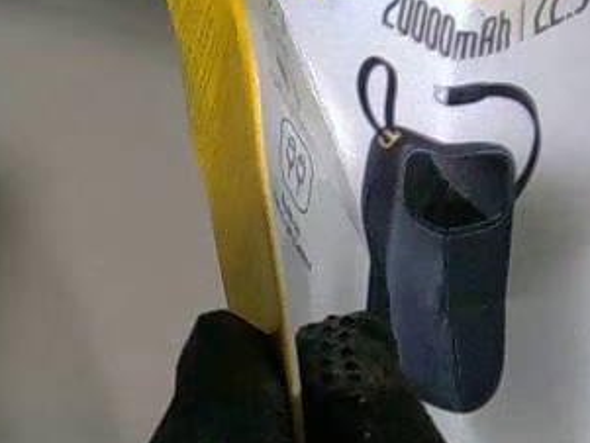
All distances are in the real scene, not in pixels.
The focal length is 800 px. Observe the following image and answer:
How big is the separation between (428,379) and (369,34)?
6.1 cm

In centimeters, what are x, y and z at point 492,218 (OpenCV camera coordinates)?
(3.3, 0.0, 13.9)

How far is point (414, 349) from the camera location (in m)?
0.13

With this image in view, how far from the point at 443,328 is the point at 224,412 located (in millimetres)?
72

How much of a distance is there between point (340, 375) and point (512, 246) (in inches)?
2.71

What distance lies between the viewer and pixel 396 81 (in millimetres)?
145

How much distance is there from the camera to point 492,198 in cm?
14.0

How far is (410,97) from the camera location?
14.6 cm

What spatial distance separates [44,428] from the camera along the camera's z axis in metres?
0.59

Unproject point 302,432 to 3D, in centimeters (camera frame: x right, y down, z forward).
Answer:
(0.1, 2.0, 7.5)

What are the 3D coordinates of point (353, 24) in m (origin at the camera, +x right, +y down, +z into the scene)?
(0.010, -0.034, 0.142)

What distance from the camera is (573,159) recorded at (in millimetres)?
135

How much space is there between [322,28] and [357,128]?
0.02 m

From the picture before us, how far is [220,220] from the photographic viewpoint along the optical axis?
0.10 metres

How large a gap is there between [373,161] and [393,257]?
0.057 ft

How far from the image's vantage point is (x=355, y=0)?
0.14m

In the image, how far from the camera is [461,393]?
0.13 meters
